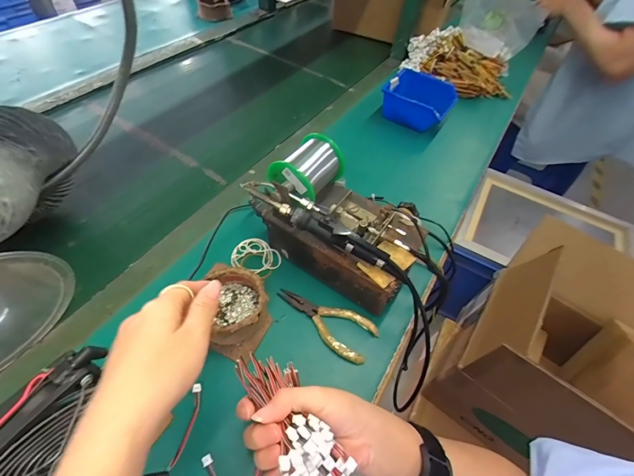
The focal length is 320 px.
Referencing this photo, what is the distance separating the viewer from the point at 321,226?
0.349 m

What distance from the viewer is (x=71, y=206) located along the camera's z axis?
46.5 centimetres

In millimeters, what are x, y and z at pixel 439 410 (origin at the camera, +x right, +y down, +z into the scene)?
(311, 439, 801)

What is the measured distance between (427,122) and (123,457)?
662mm

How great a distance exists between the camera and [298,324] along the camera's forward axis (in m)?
0.390

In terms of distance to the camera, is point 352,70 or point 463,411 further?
point 352,70

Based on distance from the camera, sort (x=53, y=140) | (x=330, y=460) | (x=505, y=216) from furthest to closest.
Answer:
1. (x=505, y=216)
2. (x=53, y=140)
3. (x=330, y=460)

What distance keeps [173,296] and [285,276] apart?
0.678 ft

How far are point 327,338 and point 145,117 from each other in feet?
1.859

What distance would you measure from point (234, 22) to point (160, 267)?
81.8 centimetres

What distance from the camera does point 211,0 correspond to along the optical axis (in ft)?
3.033

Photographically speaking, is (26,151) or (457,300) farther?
(457,300)

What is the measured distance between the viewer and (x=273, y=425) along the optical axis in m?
0.239

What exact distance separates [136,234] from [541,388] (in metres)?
0.758

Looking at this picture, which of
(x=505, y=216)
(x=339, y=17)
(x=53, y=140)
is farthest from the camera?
(x=505, y=216)

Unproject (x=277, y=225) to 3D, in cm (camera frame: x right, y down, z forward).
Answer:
(-5.0, -1.6, 40.0)

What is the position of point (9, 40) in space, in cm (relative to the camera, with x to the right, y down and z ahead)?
(-72.9, -46.7, 74.6)

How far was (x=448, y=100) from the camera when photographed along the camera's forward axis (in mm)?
675

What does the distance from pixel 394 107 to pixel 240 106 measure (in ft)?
1.052

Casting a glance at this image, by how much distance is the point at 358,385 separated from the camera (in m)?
0.354

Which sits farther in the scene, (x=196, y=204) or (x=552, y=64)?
(x=552, y=64)

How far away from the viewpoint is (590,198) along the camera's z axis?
68.03 inches

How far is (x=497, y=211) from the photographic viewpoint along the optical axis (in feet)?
3.737
